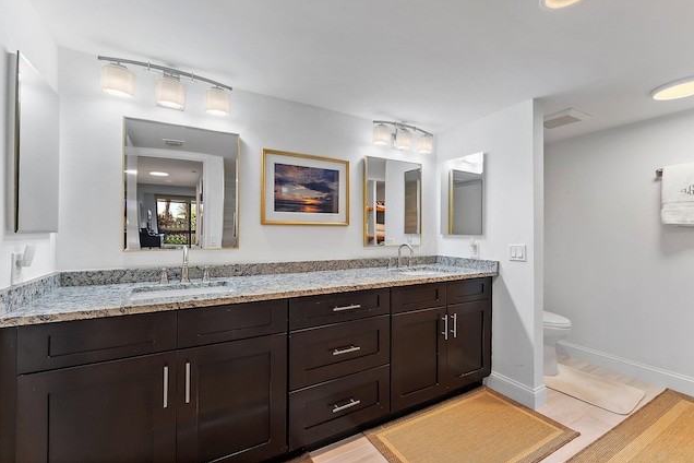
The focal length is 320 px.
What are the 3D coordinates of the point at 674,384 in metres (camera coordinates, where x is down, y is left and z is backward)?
(1.19, -2.55, -2.50)

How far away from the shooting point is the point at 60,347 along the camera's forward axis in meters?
1.22

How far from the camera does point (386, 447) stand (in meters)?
1.83

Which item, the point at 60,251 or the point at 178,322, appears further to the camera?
the point at 60,251

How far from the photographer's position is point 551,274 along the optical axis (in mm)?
3361

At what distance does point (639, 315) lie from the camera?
2732mm

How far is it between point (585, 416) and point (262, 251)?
2449 mm

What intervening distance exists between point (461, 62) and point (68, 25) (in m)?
2.02

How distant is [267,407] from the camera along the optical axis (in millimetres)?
1617

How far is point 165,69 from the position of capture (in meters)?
1.85

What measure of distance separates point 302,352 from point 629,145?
10.5 ft

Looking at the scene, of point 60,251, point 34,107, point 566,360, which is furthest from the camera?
point 566,360

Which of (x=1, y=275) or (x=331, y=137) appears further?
(x=331, y=137)

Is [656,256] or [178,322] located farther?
[656,256]

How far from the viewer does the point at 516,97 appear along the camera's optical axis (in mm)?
2279

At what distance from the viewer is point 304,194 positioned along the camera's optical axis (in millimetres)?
2465

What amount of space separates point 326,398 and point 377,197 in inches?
64.2

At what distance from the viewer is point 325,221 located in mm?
2554

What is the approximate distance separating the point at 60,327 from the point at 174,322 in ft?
1.26

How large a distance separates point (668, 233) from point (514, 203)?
4.39 feet

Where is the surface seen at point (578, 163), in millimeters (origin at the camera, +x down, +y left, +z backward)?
(-662, -2250, -3123)

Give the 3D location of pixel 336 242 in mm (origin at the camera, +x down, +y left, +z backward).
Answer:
(93, 86, -2619)

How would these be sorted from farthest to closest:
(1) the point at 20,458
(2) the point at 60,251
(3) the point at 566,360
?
1. (3) the point at 566,360
2. (2) the point at 60,251
3. (1) the point at 20,458
